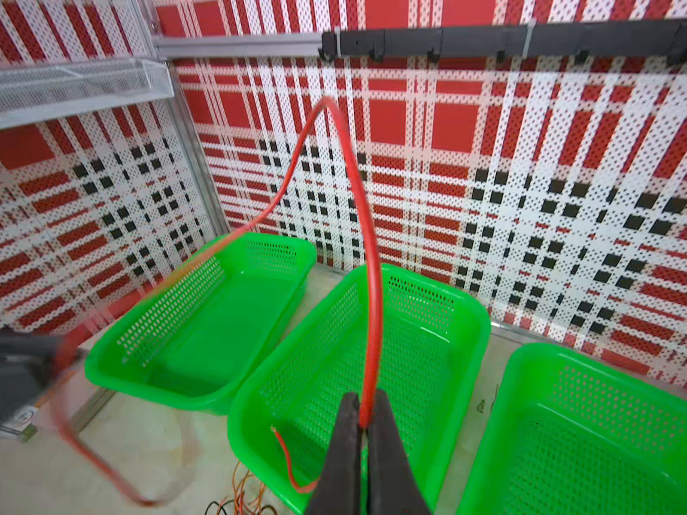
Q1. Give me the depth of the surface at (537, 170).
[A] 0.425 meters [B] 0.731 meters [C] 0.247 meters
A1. A

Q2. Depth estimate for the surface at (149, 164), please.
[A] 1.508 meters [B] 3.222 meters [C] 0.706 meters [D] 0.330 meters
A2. C

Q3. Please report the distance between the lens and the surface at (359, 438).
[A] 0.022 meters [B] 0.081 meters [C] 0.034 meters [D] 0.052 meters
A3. B

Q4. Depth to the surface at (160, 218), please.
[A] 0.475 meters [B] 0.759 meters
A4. B

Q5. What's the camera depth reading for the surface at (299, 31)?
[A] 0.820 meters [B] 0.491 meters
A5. B

